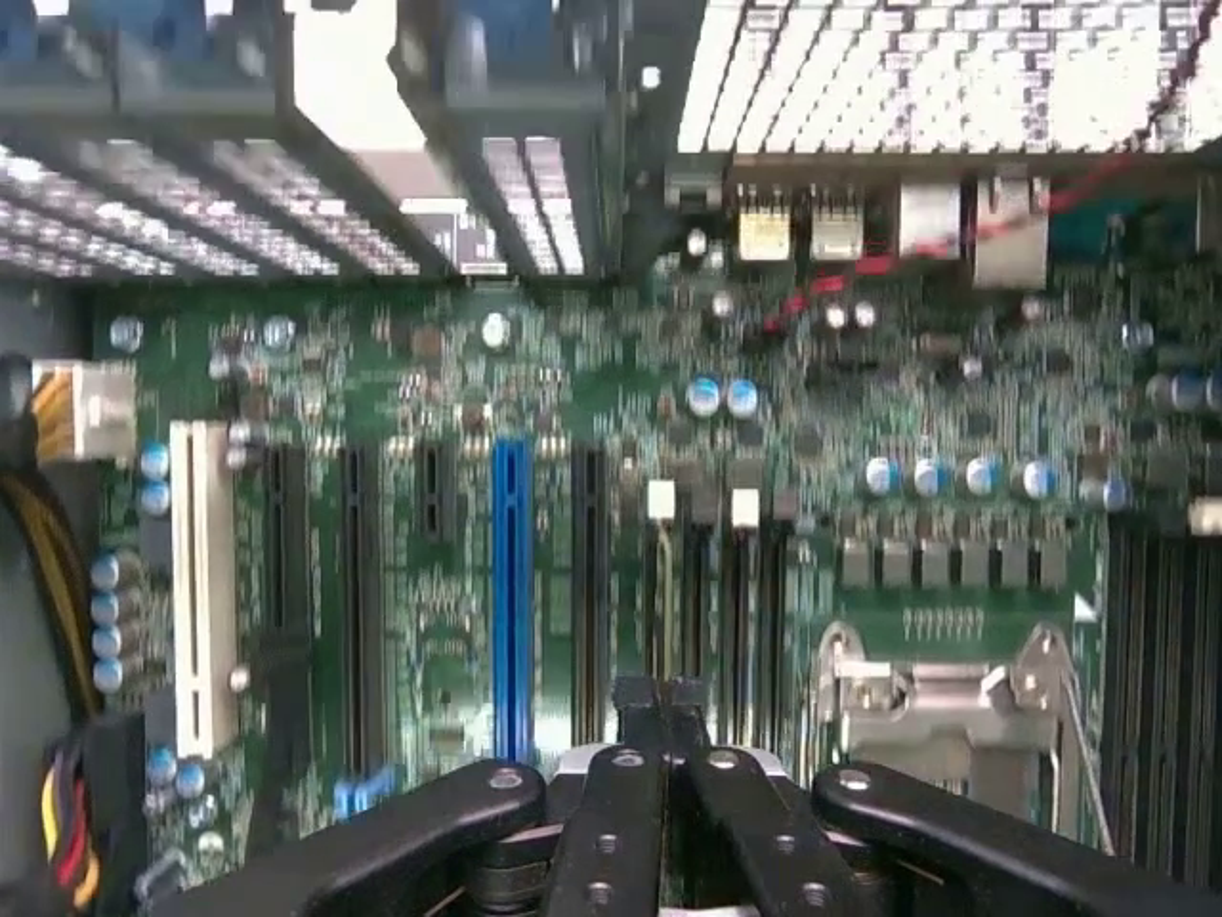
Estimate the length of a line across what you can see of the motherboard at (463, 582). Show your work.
Physical size ≈ 27.3 cm
Endpoints: (95, 595), (1101, 561)
Size in the image = √((1101 − 95)² + (595 − 561)²) = 1007 px
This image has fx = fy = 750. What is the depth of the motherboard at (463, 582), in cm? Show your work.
Distance from the camera = focal length × physical size ÷ size in the image = 750 × 27.3 ÷ 1007 = 20.3 cm
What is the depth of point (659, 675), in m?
0.20
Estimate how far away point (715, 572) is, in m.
0.20
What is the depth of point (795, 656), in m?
0.20
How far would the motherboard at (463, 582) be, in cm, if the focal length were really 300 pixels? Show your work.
Distance from the camera = focal length × physical size ÷ size in the image = 300 × 27.3 ÷ 1007 = 8.1 cm
